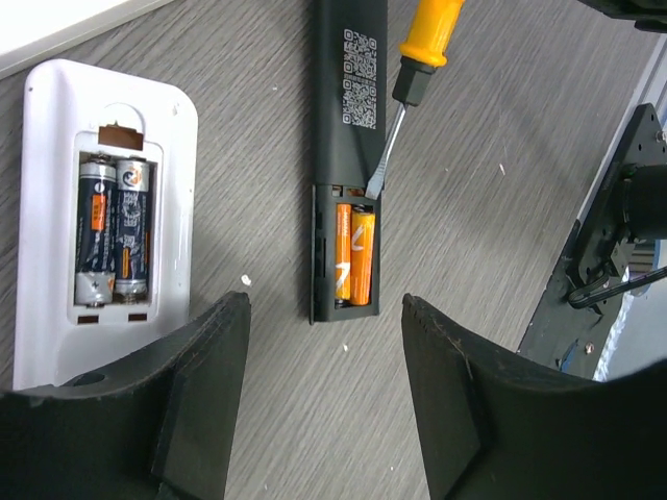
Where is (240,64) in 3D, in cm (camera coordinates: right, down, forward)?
(-3.8, -7.6, 16.5)

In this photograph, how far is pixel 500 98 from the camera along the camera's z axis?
10.34 inches

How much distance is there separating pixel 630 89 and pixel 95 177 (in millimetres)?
444

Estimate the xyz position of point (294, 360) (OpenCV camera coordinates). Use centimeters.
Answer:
(-1.8, 4.9, 18.4)

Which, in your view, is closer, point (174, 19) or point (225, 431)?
point (225, 431)

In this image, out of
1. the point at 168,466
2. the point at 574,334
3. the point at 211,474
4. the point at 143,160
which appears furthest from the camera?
the point at 574,334

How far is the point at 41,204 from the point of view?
0.377ft

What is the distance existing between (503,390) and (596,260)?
0.321 meters

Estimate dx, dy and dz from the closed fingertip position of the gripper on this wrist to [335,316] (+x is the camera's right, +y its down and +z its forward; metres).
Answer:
(0.004, 0.010, 0.029)

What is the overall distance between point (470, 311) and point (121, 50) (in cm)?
22.1

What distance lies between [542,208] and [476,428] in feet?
0.860

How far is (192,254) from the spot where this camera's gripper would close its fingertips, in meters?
0.055

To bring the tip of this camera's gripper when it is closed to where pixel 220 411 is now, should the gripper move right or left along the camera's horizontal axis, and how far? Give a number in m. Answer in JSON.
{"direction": "left", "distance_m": 0.027}

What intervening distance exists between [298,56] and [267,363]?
0.442ft

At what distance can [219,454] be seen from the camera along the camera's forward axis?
107 millimetres

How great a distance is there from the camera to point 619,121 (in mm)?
362

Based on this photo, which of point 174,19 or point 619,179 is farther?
point 619,179

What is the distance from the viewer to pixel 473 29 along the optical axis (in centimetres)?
24.6

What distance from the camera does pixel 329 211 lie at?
176mm

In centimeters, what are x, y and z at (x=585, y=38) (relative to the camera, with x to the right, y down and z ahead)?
(20.0, -17.1, 32.3)

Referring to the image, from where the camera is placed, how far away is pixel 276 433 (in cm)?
18.0

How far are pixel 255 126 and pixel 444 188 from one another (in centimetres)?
11.7

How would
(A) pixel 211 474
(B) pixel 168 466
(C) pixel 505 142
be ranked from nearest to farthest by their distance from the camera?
(B) pixel 168 466, (A) pixel 211 474, (C) pixel 505 142

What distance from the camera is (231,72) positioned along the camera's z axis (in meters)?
0.163

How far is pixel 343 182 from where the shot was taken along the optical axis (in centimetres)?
17.9

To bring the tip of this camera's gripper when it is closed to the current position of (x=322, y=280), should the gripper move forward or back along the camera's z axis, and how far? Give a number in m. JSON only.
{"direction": "forward", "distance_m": 0.027}

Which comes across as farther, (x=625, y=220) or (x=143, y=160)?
(x=625, y=220)
